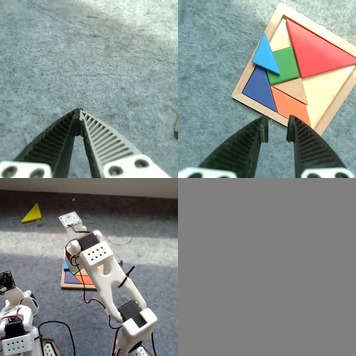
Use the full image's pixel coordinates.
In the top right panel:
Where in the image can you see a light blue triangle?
[266,56]

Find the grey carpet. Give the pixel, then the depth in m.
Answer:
[198, 56], 0.208 m

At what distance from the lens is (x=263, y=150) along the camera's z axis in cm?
22.5

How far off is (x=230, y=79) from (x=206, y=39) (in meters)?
0.053

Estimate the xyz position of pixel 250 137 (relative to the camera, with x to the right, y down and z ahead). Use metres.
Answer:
(-0.010, 0.029, 0.100)

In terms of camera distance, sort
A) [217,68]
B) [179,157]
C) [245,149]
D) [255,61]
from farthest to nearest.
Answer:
[179,157], [217,68], [255,61], [245,149]

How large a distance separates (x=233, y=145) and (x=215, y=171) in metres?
0.019

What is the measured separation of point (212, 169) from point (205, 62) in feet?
0.514

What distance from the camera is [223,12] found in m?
0.196

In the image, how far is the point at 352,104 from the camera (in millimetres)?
201

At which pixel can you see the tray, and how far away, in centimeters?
(275, 22), 18.4 centimeters

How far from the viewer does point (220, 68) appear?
208 millimetres

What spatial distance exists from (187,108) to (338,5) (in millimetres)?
220

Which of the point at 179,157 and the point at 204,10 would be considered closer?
the point at 204,10

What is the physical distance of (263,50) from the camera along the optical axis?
0.181m

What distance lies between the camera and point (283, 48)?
0.637 ft

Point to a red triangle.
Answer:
(316, 48)

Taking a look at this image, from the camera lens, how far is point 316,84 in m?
0.198

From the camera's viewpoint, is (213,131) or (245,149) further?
(213,131)

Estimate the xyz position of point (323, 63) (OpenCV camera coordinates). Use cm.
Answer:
(6.4, -2.9, 18.5)

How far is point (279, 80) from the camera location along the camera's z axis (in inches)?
7.61
